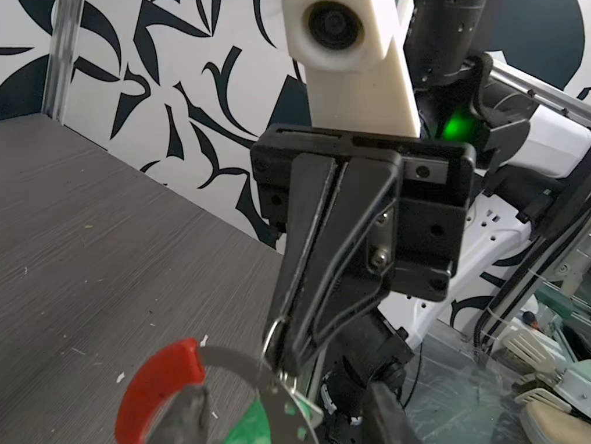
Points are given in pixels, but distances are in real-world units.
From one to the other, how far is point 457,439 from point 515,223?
1.041 ft

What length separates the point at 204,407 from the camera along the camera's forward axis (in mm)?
89

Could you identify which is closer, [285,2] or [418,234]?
[285,2]

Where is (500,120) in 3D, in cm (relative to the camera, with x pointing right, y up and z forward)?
(13.7, 6.5, 26.3)

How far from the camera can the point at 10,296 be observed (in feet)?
1.517

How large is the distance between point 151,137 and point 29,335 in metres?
0.492

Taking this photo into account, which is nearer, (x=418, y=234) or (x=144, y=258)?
(x=418, y=234)

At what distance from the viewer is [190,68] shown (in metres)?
0.756

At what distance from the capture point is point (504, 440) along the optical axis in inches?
24.94

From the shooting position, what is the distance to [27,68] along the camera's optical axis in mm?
752

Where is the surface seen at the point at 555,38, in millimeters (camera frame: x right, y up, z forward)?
(403, 268, 600)

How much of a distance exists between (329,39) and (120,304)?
0.488 meters

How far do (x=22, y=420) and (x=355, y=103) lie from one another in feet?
1.369

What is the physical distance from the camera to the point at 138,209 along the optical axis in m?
0.698

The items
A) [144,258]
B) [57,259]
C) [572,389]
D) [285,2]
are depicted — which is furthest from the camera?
[572,389]

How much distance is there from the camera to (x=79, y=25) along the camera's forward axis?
779mm

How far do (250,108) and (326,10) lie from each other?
654mm

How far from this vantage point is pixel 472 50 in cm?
21.9

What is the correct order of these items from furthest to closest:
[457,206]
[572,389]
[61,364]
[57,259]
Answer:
1. [572,389]
2. [57,259]
3. [61,364]
4. [457,206]

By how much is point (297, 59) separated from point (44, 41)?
85.9 centimetres

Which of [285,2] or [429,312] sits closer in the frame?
[285,2]

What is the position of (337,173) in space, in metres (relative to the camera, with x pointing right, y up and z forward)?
(0.018, 0.020, 0.169)

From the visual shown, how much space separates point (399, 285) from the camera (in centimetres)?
19.1
